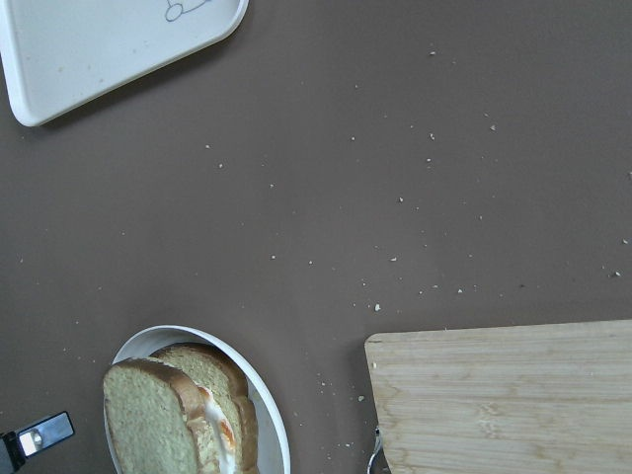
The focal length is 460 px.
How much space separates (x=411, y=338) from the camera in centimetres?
29.4

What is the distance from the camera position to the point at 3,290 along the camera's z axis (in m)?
0.539

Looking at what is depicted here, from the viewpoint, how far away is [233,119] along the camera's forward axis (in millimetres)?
359

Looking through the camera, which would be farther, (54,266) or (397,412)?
(54,266)

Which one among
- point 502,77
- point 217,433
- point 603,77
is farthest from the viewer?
point 217,433

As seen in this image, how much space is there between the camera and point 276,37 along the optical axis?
33.4cm

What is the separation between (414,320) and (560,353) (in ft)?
0.290

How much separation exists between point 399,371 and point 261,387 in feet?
0.357

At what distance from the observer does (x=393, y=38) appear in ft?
0.965

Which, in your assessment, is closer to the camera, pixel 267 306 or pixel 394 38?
pixel 394 38

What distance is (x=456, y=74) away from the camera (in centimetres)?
27.9

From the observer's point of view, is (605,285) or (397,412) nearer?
(605,285)

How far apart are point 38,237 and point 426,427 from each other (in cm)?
44.2

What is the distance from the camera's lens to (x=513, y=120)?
26.7 cm

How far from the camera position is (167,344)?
1.335 feet

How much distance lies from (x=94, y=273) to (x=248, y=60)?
0.265 metres

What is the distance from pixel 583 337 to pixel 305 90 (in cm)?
23.5

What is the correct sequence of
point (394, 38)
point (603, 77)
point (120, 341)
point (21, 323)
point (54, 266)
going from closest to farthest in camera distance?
1. point (603, 77)
2. point (394, 38)
3. point (120, 341)
4. point (54, 266)
5. point (21, 323)

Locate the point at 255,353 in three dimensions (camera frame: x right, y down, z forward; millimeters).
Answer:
(-51, 96, 373)

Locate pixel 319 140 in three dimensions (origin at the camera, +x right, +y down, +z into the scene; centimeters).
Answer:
(0.2, -6.8, 32.7)

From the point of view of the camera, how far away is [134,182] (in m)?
0.417

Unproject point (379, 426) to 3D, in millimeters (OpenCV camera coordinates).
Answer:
(42, 128, 306)

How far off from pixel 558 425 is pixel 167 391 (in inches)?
10.12
